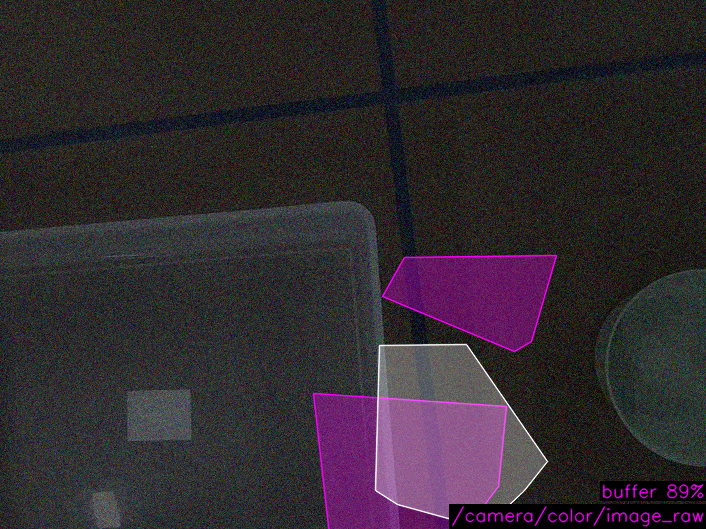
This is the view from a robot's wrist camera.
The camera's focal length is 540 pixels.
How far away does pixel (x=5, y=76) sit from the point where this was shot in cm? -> 39 centimeters
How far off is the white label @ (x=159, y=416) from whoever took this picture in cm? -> 37 centimeters
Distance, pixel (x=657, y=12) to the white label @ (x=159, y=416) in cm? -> 45 centimeters
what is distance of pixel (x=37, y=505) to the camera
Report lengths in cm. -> 37 centimeters
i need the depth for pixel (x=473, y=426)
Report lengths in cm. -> 37 centimeters
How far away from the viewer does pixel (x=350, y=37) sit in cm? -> 38 centimeters
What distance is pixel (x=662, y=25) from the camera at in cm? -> 38 centimeters
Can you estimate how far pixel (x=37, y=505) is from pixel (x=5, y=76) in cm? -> 31 centimeters
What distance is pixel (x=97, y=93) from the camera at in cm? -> 39 centimeters
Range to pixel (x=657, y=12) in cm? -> 38 centimeters
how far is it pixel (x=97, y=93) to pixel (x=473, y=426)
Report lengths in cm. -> 35 centimeters
